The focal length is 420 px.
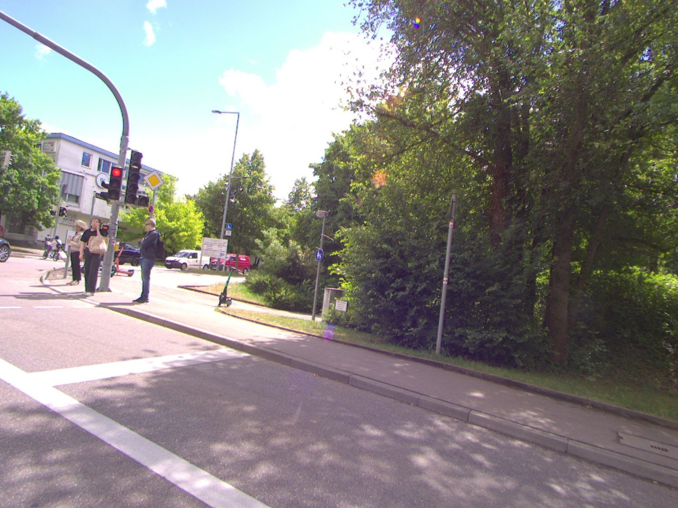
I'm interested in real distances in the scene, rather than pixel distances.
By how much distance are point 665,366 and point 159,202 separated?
50.9 metres

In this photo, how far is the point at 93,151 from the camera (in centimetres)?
4228

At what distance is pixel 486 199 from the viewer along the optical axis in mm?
10532

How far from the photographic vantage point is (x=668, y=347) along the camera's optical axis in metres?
9.73

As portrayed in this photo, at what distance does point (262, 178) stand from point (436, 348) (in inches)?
867

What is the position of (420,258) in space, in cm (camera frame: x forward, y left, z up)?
(921, -179, -11)

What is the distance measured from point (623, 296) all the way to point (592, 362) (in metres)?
3.90

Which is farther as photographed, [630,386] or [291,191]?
[291,191]

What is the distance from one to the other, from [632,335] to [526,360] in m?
4.52

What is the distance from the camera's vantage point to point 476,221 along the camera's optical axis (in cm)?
952

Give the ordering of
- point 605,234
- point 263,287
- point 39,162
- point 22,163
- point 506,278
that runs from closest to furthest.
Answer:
point 506,278
point 605,234
point 263,287
point 22,163
point 39,162

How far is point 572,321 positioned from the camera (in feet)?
31.2

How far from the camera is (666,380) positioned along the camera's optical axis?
892cm

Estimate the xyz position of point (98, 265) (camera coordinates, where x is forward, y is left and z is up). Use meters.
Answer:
(9.90, 5.70, -0.27)

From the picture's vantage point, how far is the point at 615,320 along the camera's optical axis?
11062mm

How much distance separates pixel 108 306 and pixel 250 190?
20.0 meters

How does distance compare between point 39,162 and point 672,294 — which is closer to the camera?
point 672,294

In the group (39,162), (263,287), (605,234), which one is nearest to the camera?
(605,234)

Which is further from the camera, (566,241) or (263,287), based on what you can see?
(263,287)

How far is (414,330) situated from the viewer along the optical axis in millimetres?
8042

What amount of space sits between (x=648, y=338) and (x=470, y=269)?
581 cm

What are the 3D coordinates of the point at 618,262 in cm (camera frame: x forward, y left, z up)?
(1117, -745, -22)

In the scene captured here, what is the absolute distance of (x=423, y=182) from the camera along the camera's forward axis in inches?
527
